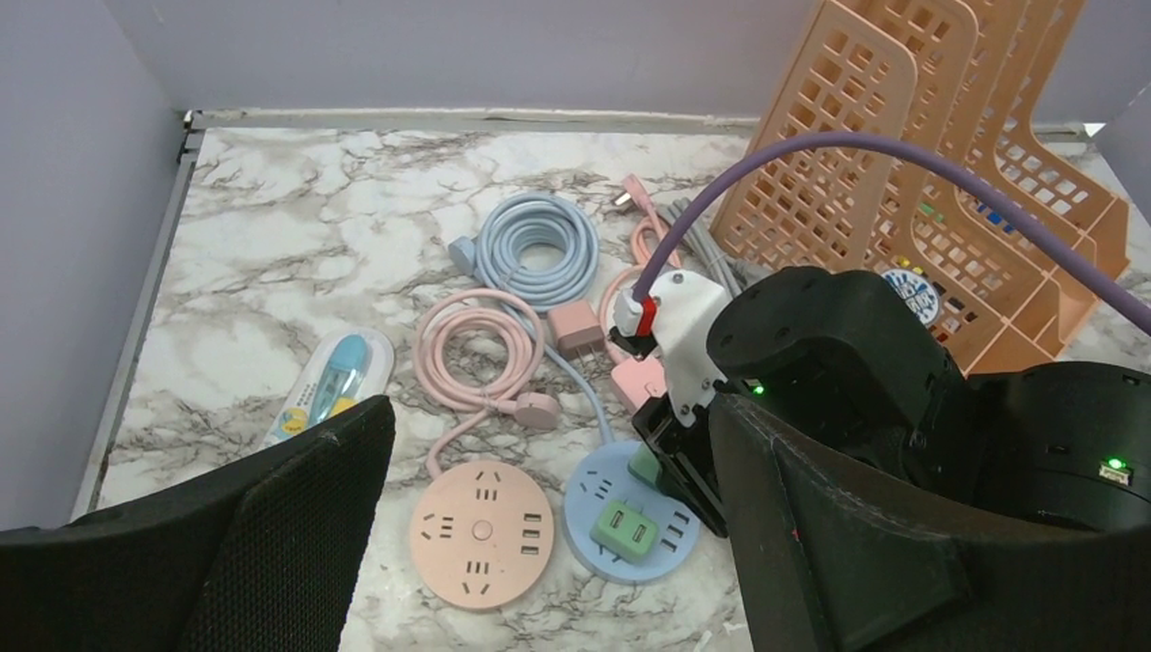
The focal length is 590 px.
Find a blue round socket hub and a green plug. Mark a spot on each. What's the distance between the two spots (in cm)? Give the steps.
Blue round socket hub: at (601, 482), depth ≈ 46.8 cm
Green plug: at (625, 530), depth ≈ 41.2 cm
Gap in the image plane ≈ 2.4 cm
Depth gap = 46.8 - 41.2 = 5.6 cm
Distance = √(gap in the image plane² + depth gap²) = √(2.4² + 5.6²) = 6.1 cm
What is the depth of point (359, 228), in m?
0.592
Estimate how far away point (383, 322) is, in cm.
54.6
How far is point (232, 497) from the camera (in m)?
0.082
